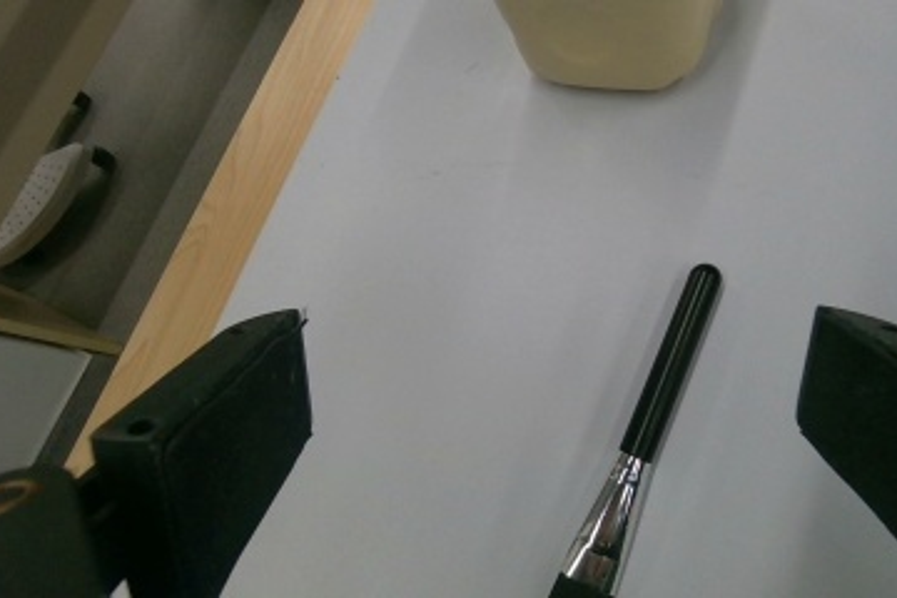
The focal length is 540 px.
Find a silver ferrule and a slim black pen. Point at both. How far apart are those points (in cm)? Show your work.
Silver ferrule: pixel (596, 554), depth ≈ 18.1 cm
Slim black pen: pixel (616, 504), depth ≈ 18.4 cm
Difference across the image ≈ 1.7 cm
Depth difference = 18.4 - 18.1 = 0.3 cm
Straight-line distance = √(difference across the image² + depth difference²) = √(1.7² + 0.3²) = 1.7 cm
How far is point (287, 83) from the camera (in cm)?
37.1
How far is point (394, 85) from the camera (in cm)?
30.1
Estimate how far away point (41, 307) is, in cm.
135.1
